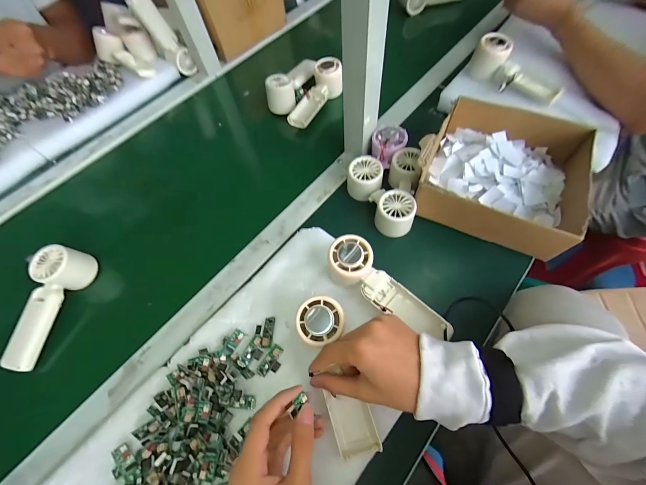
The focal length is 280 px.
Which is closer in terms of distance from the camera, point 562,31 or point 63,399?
point 63,399

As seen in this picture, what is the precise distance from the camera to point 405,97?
1.850 feet

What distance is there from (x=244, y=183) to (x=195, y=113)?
0.755 ft

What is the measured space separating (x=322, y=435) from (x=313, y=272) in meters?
0.193

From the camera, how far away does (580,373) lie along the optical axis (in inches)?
9.24

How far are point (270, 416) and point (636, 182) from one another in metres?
0.819

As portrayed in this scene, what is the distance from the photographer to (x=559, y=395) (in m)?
0.230

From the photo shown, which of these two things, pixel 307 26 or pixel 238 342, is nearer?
pixel 238 342

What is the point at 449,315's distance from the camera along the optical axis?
1.183 feet

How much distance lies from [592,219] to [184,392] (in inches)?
35.81

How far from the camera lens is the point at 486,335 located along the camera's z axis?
0.338 metres

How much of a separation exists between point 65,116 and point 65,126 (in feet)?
0.060

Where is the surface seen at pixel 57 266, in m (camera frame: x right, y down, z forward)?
(-0.369, 0.033, 0.394)

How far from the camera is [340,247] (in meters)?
0.358

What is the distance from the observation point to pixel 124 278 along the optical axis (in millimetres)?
487

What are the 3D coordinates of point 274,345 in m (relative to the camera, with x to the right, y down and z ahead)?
(-0.060, 0.128, 0.353)

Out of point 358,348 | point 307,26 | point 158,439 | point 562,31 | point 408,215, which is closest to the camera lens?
point 358,348

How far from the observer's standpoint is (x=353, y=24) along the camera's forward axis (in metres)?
0.333

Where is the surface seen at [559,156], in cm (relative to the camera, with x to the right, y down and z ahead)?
(37.0, -13.5, 44.4)

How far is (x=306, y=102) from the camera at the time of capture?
1.845ft

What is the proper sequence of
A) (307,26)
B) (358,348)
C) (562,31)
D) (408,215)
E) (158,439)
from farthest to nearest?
1. (307,26)
2. (562,31)
3. (408,215)
4. (158,439)
5. (358,348)

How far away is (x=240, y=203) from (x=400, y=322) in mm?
741

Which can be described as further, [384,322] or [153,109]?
[153,109]
